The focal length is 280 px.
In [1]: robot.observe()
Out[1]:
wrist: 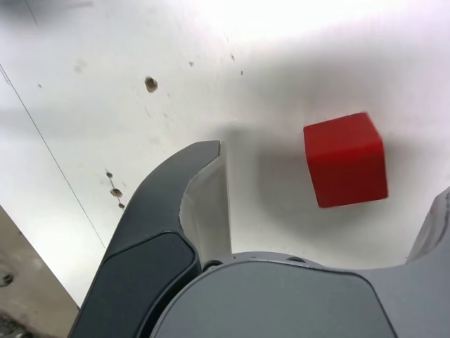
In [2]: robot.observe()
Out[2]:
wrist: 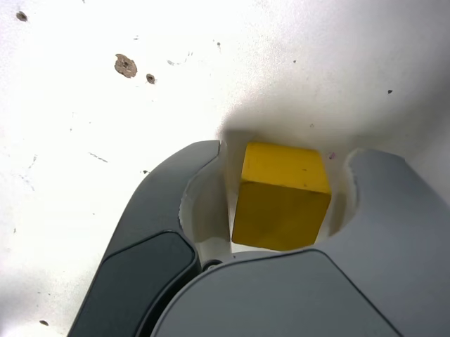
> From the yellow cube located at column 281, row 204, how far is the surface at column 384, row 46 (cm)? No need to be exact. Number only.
8
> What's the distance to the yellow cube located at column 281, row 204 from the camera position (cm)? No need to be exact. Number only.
12
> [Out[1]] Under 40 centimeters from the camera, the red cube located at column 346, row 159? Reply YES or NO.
YES.
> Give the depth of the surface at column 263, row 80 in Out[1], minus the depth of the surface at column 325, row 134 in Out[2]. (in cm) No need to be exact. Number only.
3
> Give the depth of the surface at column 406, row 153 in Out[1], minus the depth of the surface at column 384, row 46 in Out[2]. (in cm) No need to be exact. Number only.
6
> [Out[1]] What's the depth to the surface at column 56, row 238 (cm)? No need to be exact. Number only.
32
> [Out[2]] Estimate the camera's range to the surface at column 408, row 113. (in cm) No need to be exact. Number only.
13
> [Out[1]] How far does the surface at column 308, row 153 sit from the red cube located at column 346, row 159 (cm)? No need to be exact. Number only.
2
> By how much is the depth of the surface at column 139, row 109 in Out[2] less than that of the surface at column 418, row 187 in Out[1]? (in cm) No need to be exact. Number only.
4
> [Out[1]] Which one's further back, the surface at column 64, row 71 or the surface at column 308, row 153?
surface at column 64, row 71
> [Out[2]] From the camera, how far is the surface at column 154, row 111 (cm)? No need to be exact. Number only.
15
